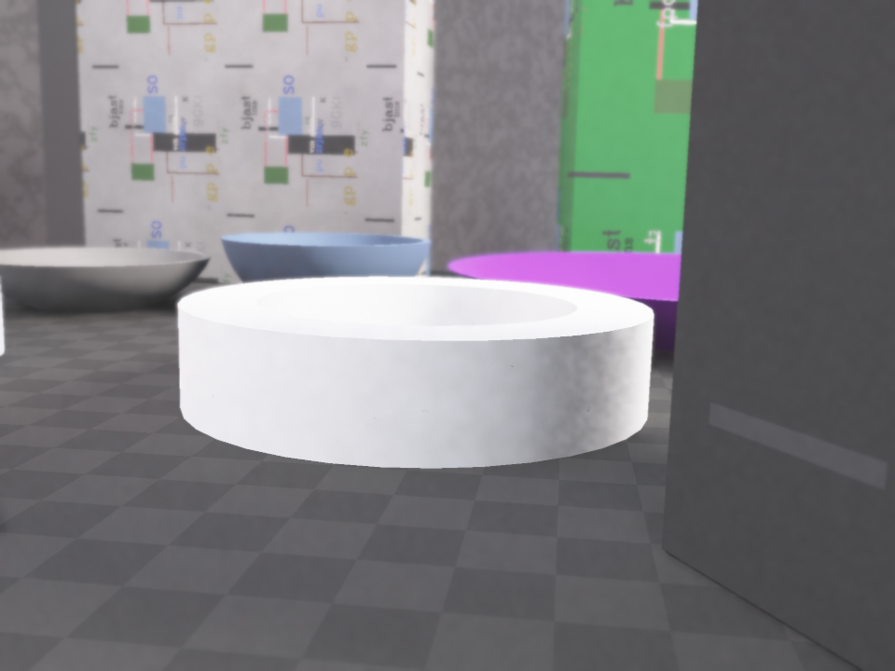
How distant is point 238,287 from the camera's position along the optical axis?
241mm

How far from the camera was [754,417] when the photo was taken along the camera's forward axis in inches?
4.54

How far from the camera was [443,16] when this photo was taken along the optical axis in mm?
4182

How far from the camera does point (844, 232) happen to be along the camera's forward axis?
0.101 meters

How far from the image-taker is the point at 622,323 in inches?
7.63

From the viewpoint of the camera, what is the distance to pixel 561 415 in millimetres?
179

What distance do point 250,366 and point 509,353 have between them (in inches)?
1.96

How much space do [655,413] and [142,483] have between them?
11.7 centimetres

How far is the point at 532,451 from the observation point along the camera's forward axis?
0.176m

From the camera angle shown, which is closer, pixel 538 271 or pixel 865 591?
pixel 865 591

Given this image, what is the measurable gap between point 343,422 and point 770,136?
0.093m

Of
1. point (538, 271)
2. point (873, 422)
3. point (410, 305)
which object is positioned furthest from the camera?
point (538, 271)

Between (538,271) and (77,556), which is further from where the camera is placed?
(538,271)

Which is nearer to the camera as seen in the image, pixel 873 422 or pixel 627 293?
pixel 873 422

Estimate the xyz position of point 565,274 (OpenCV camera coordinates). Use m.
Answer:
(0.052, -0.027, 0.411)

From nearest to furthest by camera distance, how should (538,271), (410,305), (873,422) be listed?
(873,422), (410,305), (538,271)

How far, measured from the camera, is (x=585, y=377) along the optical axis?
18.1 centimetres

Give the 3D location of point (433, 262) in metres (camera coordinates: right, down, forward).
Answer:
(-0.063, -0.343, 4.344)

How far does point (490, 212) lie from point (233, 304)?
445.9 centimetres

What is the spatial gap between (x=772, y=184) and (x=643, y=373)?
9.4 cm

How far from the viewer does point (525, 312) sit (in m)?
0.248

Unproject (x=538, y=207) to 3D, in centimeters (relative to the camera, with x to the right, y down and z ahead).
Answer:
(48.3, -68.1, 491.7)
